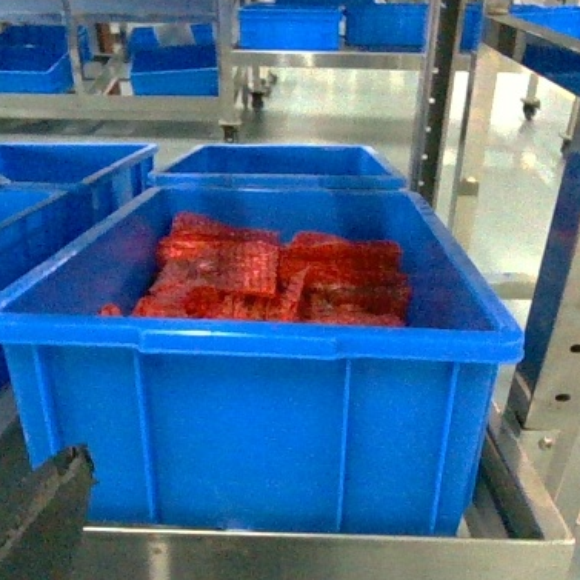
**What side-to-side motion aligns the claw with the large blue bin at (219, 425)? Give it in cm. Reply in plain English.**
The left-right offset of the large blue bin at (219, 425) with respect to the end effector is 5.1 cm to the left.

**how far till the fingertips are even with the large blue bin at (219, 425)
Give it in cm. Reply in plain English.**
Looking down the gripper's axis, the fingertips are behind the large blue bin at (219, 425) by 24.6 cm.

